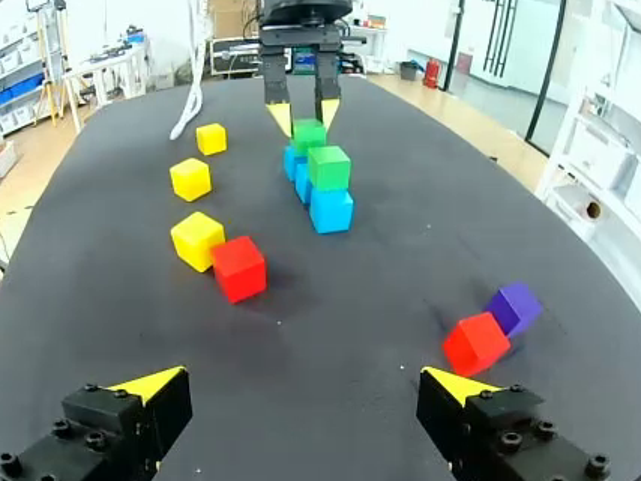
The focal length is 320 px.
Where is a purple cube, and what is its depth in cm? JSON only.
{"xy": [514, 305], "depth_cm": 19.4}
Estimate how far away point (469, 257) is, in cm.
26.3
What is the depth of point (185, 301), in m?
0.21
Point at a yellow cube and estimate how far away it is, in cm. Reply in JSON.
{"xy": [197, 233], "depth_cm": 22.2}
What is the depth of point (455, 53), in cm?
305.6
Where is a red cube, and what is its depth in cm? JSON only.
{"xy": [237, 260], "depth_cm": 20.6}
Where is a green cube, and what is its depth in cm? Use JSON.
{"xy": [331, 166], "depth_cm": 25.0}
